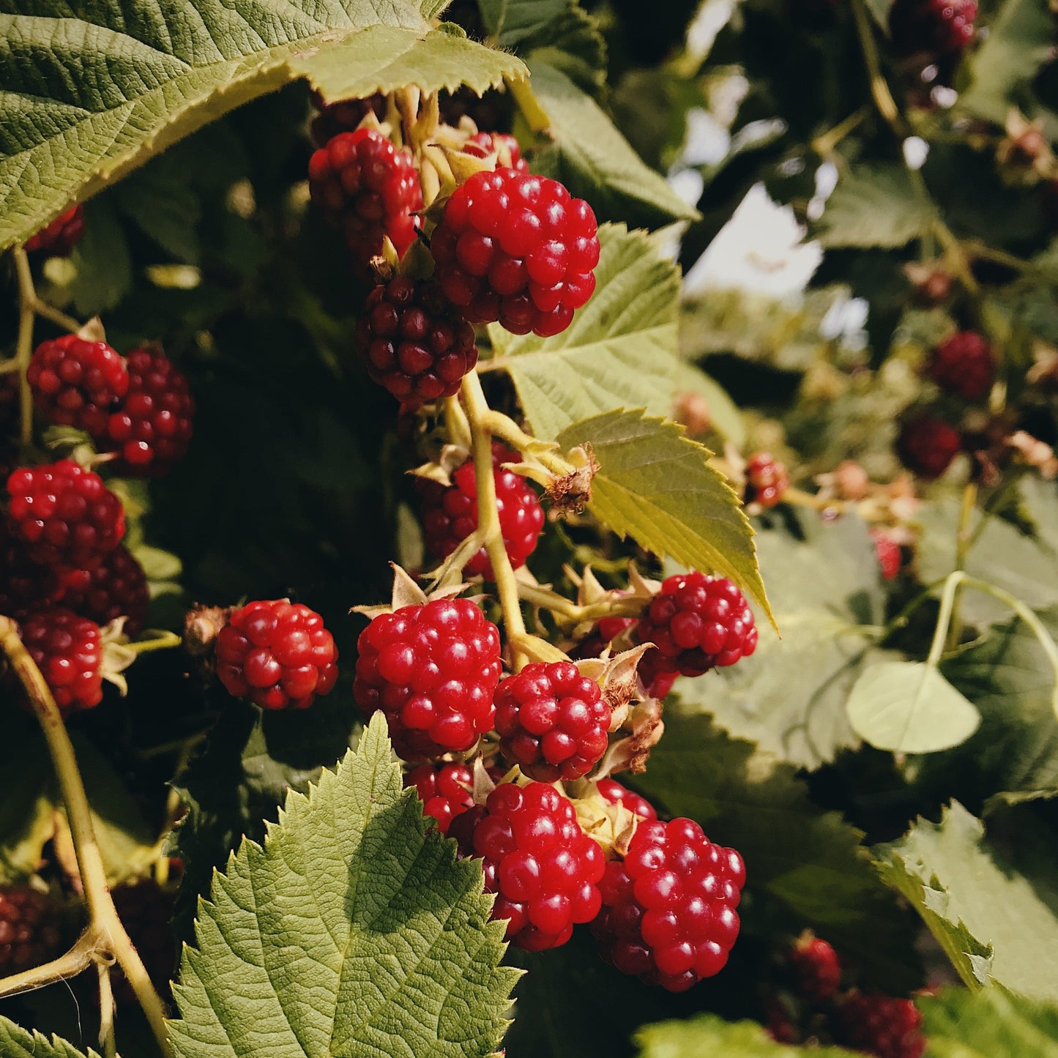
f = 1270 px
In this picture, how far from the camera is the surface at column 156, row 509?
Roughly 22.2 cm from the viewpoint.

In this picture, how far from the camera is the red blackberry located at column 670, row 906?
Roughly 14.9 cm from the viewpoint.

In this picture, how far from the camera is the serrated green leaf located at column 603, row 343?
Roughly 20.0 cm from the viewpoint.

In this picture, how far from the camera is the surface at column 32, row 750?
Roughly 19.7 cm from the viewpoint.

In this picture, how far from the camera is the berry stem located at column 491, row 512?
Roughly 16.2 cm from the viewpoint.

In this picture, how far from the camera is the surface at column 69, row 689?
Roughly 17.3 cm from the viewpoint.

